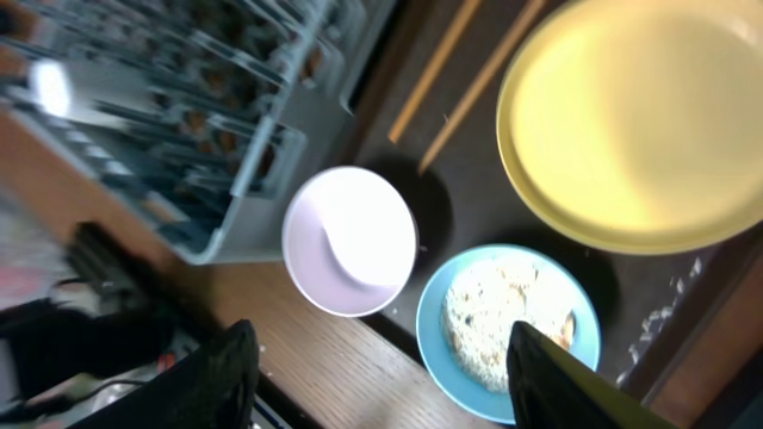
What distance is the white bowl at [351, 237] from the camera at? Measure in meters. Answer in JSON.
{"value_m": 0.353}
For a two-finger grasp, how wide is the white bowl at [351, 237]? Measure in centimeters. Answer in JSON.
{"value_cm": 11.9}
